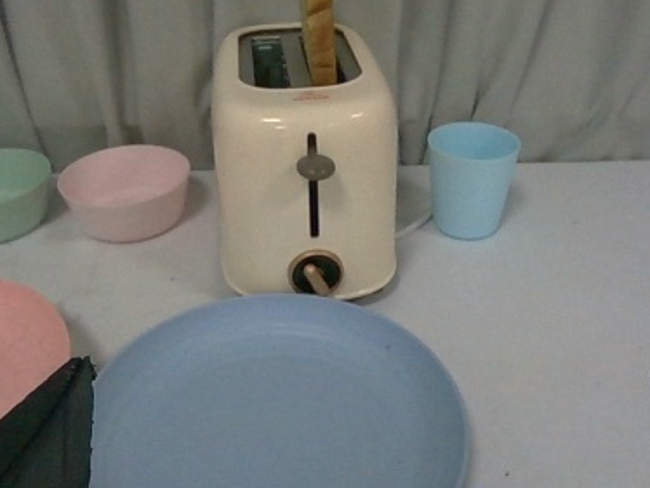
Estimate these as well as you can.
If the photo were flipped horizontally, which side would the pink bowl near column 115, row 188 be on, right or left? Right.
Which side edge, left or right, could the pink bowl near column 115, row 188 reach only after the longer sideways trip? Right.
If the photo were rotated 360 degrees, which side would the blue cup end up on, right or left? Right.
